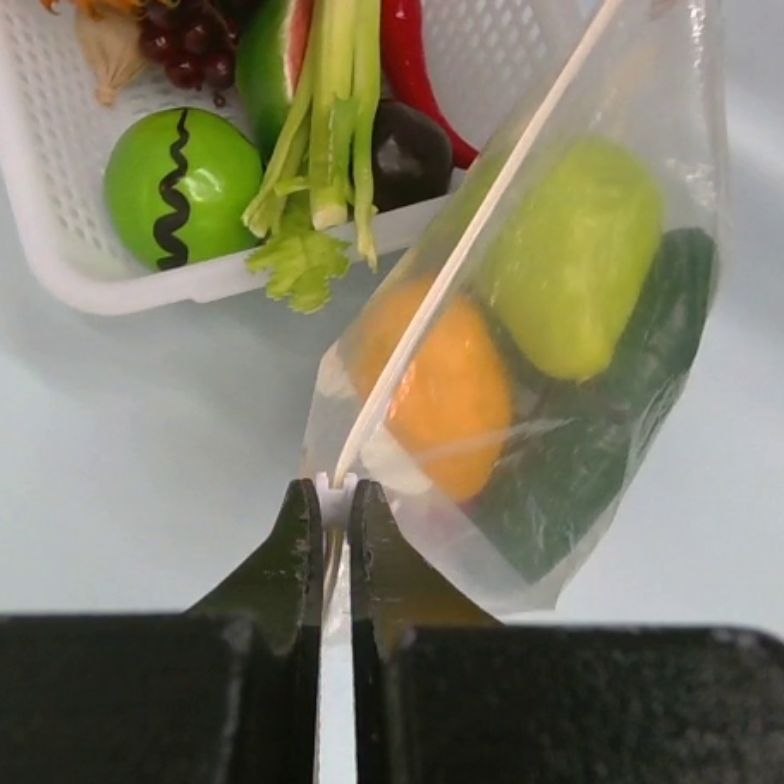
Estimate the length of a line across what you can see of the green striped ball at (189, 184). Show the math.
Real span: about 7.5 cm
Edge pixels: (108, 203), (260, 168)
Span in the image = sqrt((260 - 108)^2 + (203 - 168)^2) = 156 px
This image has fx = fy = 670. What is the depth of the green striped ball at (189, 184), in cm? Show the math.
Distance = focal length * real span / span in the image = 670 * 7.5 / 156 = 32.2 cm
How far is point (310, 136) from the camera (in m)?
0.32
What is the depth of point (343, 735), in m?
0.11
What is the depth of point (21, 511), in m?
0.36
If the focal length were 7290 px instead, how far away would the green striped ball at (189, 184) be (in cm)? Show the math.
Distance = focal length * real span / span in the image = 7290 * 7.5 / 156 = 350.5 cm
